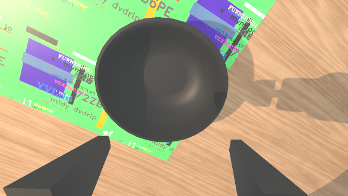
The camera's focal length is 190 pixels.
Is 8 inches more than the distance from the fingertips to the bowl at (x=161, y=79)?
Yes
